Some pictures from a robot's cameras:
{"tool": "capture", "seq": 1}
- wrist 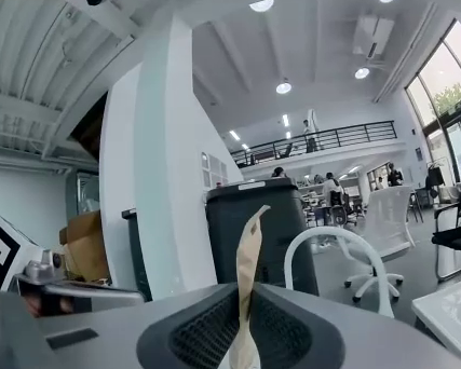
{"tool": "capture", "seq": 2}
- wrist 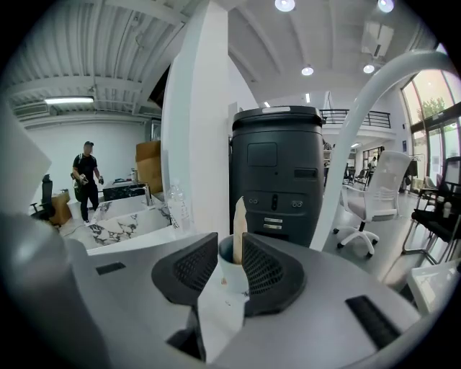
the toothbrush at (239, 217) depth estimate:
14 cm
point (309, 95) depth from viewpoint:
393 cm
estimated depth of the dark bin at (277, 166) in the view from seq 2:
53 cm
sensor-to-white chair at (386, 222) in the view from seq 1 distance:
85 cm
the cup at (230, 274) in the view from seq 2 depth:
15 cm
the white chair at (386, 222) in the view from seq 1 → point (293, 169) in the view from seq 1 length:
569 cm
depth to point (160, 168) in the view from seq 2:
131 cm
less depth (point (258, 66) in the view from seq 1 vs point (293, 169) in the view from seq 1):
point (258, 66) in the view from seq 1
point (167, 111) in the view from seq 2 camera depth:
111 cm
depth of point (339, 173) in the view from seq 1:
608 cm
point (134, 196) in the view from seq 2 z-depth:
74 cm
